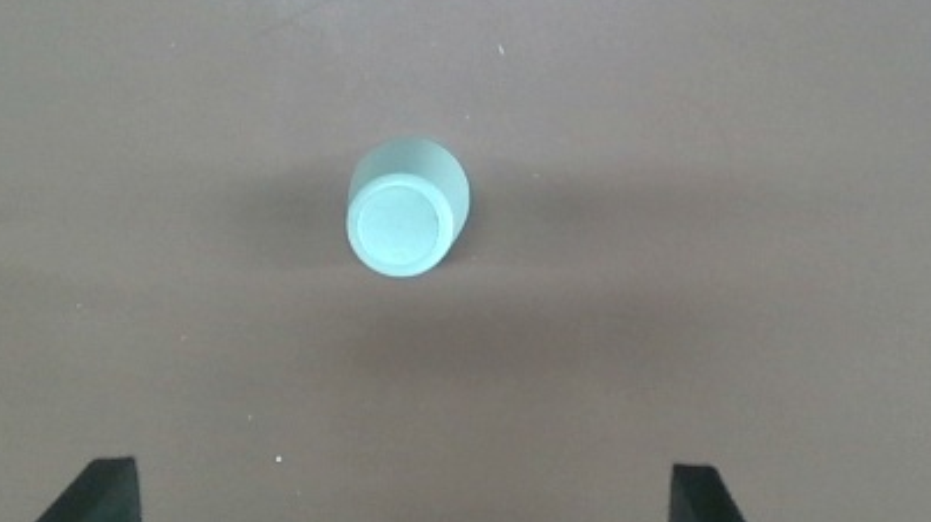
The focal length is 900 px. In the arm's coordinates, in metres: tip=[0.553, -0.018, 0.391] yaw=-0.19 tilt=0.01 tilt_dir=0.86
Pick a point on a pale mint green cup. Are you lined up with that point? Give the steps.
Pale mint green cup: pixel (405, 207)
Going straight down, the gripper lands at: (446, 208)
Gap right in the picture ≈ -0.022 m
Gap up in the picture ≈ 0.002 m
Picture right, in the arm's axes = (cos(yaw), sin(yaw)) = (cos(-0.19), sin(-0.19)) = (0.982, -0.189)
Picture up, in the arm's axes = (-sin(yaw), cos(yaw)) = (0.189, 0.982)
Move = gap right × picture right + gap up × picture up = -0.022 × (0.982, -0.189) + 0.002 × (0.189, 0.982) = (-0.021, 0.006) m
Target = tip + move = (0.553, -0.018) + (-0.021, 0.006) = (0.532, -0.012) m
Distance to move = √((-0.021)² + 0.006²) = 0.022 m
Lined up (within 0.02 m)? 0.022 ≥ 0.02, so no
